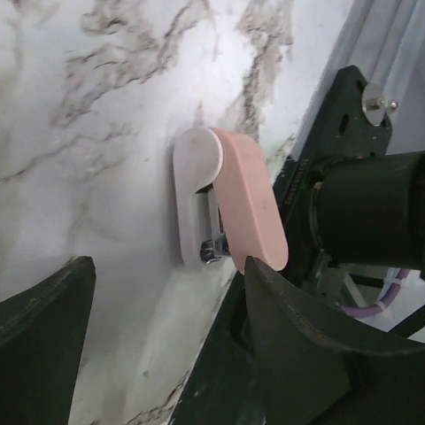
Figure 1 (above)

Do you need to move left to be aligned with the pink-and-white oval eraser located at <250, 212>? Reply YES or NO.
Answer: NO
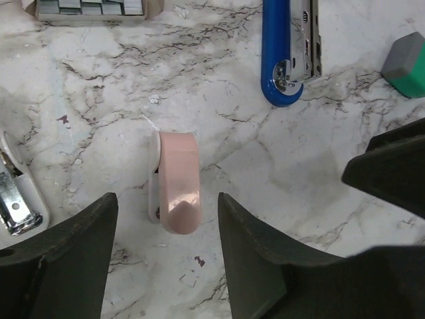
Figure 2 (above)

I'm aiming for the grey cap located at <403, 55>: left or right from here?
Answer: right
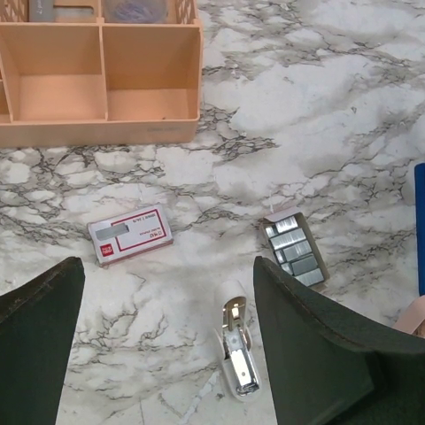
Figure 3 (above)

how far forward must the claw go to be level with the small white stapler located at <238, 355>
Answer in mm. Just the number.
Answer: 32
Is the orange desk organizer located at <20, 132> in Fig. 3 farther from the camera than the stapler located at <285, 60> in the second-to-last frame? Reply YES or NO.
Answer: YES
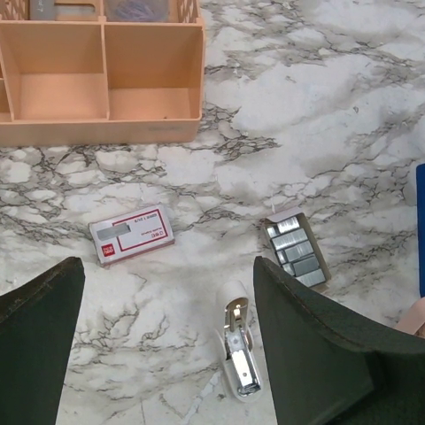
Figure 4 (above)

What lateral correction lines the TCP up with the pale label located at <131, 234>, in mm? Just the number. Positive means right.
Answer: -38
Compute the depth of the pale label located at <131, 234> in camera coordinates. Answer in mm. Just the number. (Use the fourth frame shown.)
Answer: 334
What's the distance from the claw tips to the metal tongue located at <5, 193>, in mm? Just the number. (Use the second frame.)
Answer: 90
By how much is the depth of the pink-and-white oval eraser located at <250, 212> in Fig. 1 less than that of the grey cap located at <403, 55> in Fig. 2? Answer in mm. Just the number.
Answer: 109
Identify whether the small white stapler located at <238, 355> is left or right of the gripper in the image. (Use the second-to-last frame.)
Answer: right
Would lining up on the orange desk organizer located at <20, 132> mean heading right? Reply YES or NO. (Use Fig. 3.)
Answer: NO
